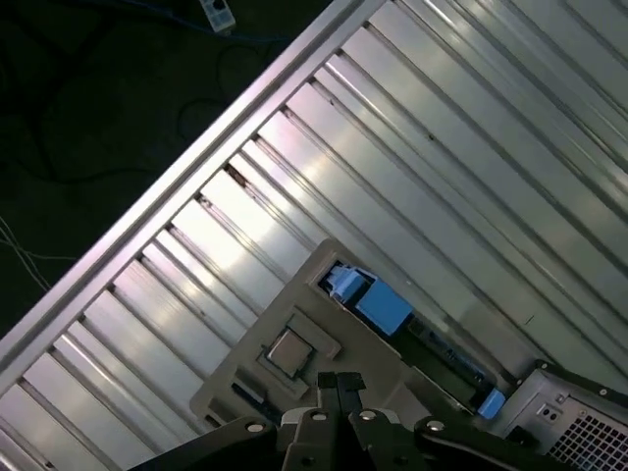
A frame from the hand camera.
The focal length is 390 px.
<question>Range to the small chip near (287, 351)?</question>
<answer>roughly 356 millimeters</answer>
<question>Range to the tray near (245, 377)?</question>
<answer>roughly 354 millimeters</answer>
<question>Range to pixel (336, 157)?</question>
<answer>roughly 386 millimeters</answer>
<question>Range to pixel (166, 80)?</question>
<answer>roughly 1198 millimeters</answer>
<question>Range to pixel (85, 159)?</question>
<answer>roughly 1180 millimeters</answer>
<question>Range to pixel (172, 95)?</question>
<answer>roughly 1198 millimeters</answer>
